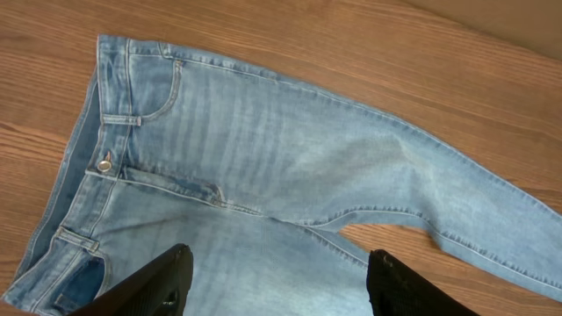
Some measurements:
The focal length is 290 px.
the depth at the jeans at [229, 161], in mm? Tell me briefly.
Maybe 422 millimeters.
how much do we shift the wrist sideways to center the fingers on the jeans
In mm, please. Tell me briefly.
Around 77 millimeters to the left.
